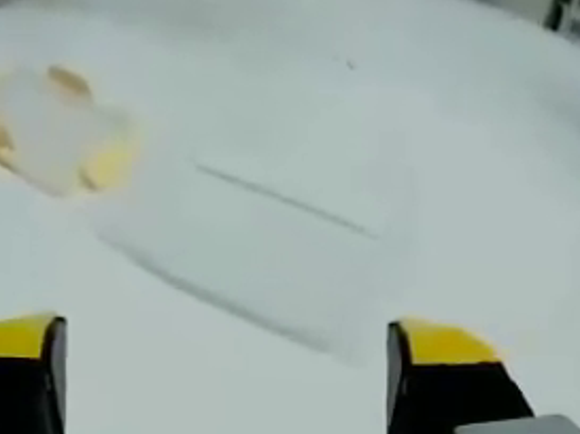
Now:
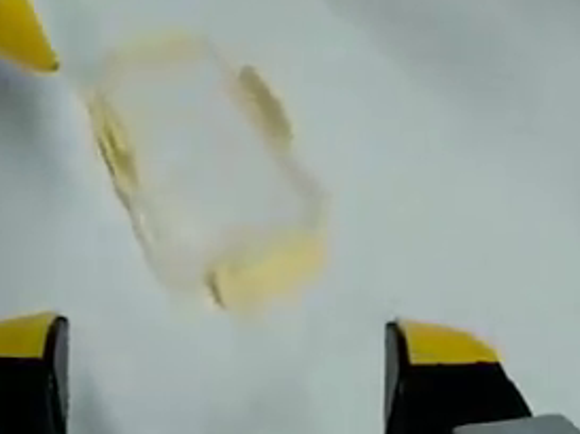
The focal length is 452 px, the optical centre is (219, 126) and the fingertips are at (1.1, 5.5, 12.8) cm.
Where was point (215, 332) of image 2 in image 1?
[95, 205]
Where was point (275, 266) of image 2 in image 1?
[114, 160]
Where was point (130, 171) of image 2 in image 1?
[6, 143]
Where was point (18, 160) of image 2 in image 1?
out of view
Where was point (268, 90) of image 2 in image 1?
[69, 69]
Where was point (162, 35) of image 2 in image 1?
out of view
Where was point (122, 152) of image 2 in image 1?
out of view
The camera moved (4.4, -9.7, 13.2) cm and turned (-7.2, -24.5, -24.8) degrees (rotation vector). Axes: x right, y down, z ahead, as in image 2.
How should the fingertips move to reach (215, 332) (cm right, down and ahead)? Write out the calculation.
Match in image 1: (95, 205)
Lens distortion: too large to triangulate
Estimated depth ≈ 20.2 cm
Right of the camera ≈ -0.2 cm
Down from the camera ≈ 10.0 cm
From the fingertips = (right, down, depth) - fingertips = (-0.2, 10.0, 20.2) - (1.1, 5.5, 12.8) = (-1.3, 4.5, 7.4) cm
Between the fingers? no
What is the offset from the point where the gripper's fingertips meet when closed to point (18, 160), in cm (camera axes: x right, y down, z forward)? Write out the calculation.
Match in image 1: out of view, so can't triangulate
Estimated depth ≈ 25.2 cm
Right of the camera ≈ -12.1 cm
Down from the camera ≈ 2.1 cm
From the fingertips = (right, down, depth) - fingertips = (-12.1, 2.1, 25.2) - (1.1, 5.5, 12.8) = (-13.2, -3.4, 12.4) cm
Between the fingers? no
